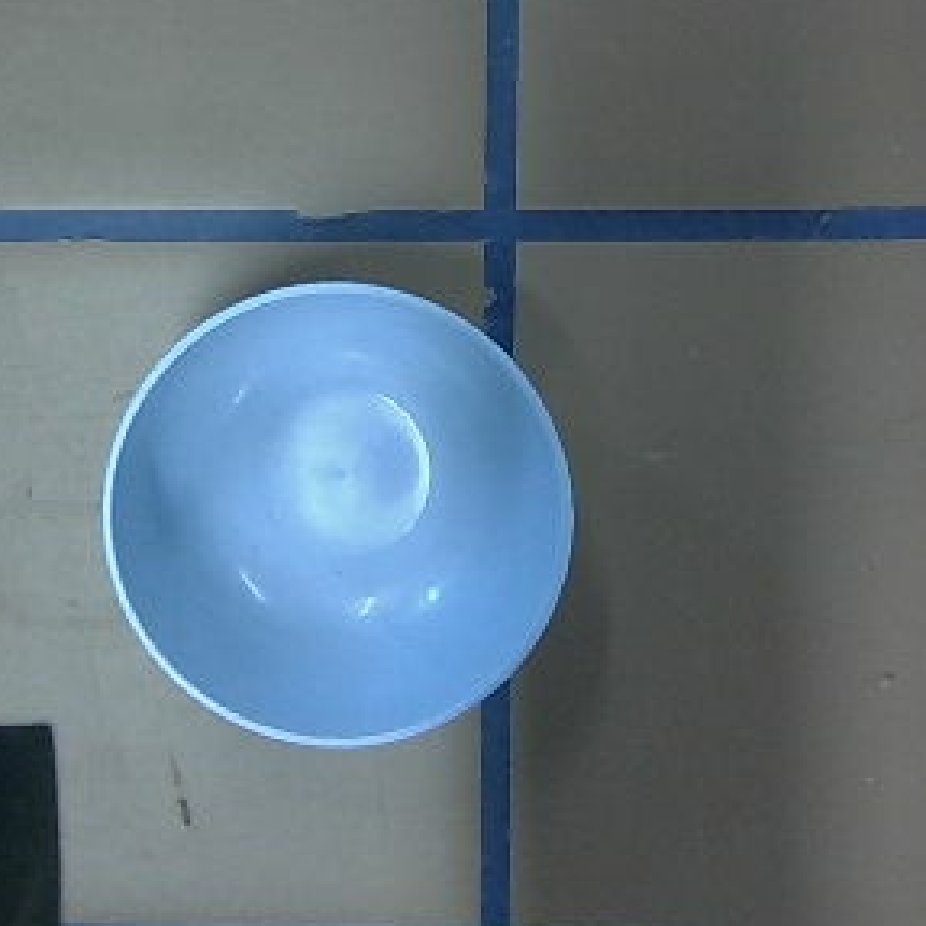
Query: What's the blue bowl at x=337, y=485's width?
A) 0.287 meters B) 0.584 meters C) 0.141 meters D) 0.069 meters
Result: C
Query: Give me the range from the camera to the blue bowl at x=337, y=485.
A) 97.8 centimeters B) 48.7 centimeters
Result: B
